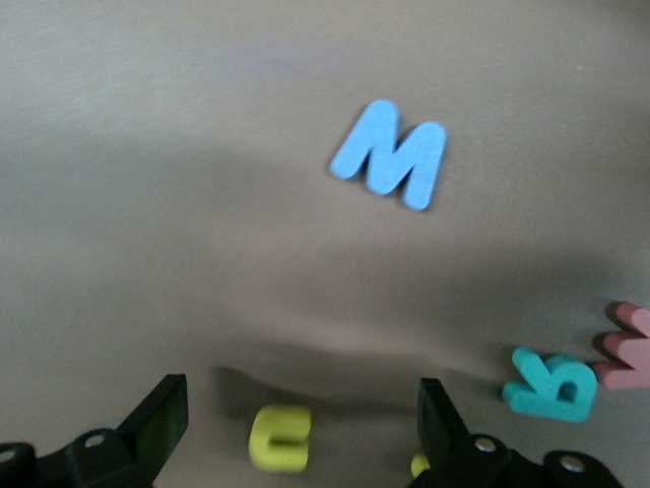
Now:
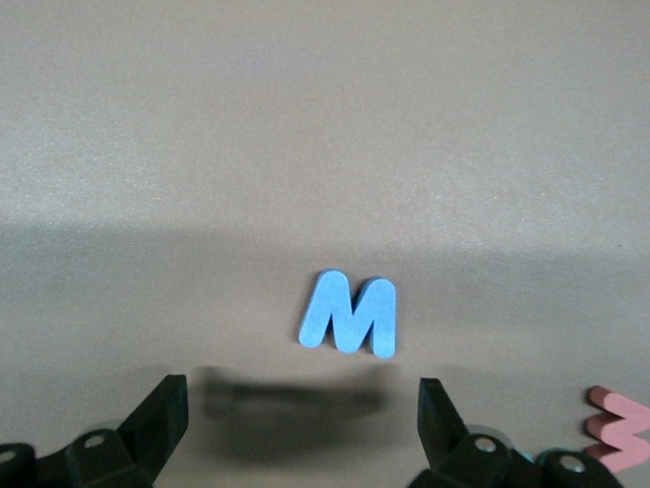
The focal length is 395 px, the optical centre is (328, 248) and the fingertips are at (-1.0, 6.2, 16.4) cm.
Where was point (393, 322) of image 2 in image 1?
[434, 172]
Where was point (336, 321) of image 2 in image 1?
[375, 156]
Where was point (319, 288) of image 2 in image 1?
[365, 116]
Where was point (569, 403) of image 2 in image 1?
[590, 311]
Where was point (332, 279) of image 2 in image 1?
[381, 109]
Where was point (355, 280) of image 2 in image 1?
[407, 122]
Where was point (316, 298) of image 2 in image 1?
[359, 126]
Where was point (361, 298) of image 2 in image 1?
[406, 138]
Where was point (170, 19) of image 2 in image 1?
out of view
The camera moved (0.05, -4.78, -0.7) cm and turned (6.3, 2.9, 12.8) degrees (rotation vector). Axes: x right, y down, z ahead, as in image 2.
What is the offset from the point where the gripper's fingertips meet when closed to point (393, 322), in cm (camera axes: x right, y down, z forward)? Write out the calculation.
Match in image 1: (434, 172)
Lens distortion: small
Without the rotation = (434, 172) rotated by (-6.3, -2.9, -12.8) degrees = (397, 198)
Disparity in y = 198 - 322 = -124 px
Pixels from centre = 198 - 248 = -50 px
Depth = (focal length · move down - pixels from centre · move ahead) / disparity = (395 · (-4.78) - (-50) · (-0.7)) / (-124) = (-1888.1 - 35) / (-124) = -1923.1 / (-124) = 15.5 cm
Right of the camera = (x - centre x) · depth / focal length = (393 - 328) · 15.5 / 395 = 2.6 cm
Down from the camera = (y - centre y) · depth / focal length = (322 - 248) · 15.5 / 395 = 2.9 cm
Offset = (right, down, depth) - fingertips = (2.6, 2.9, 15.5) - (-1.0, 6.2, 16.4) = (3.6, -3.3, -0.9) cm
Between the fingers? no
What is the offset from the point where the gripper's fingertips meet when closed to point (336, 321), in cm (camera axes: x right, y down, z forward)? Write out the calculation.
Match in image 1: (375, 156)
Lens distortion: small
Without the rotation = (375, 156) rotated by (-6.3, -2.9, -12.8) degrees = (338, 195)
Disparity in y = 195 - 321 = -126 px
Pixels from centre = 195 - 248 = -53 px
Depth = (focal length · move down - pixels from centre · move ahead) / disparity = (395 · (-4.78) - (-53) · (-0.7)) / (-126) = (-1888.1 - 37.1) / (-126) = -1925.2 / (-126) = 15.3 cm
Right of the camera = (x - centre x) · depth / focal length = (336 - 328) · 15.3 / 395 = 0.3 cm
Down from the camera = (y - centre y) · depth / focal length = (321 - 248) · 15.3 / 395 = 2.8 cm
Offset = (right, down, depth) - fingertips = (0.3, 2.8, 15.3) - (-1.0, 6.2, 16.4) = (1.3, -3.4, -1.1) cm
Between the fingers? no
